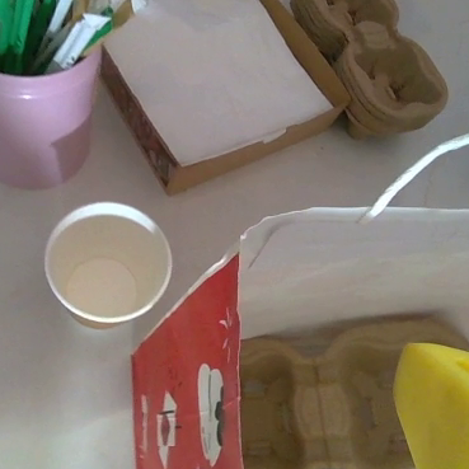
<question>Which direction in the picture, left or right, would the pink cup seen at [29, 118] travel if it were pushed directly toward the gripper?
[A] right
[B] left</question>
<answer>A</answer>
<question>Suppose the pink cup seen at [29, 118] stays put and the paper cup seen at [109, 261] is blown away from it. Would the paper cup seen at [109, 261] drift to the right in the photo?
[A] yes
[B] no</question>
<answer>A</answer>
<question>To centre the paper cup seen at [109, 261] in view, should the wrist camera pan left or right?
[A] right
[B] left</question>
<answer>B</answer>
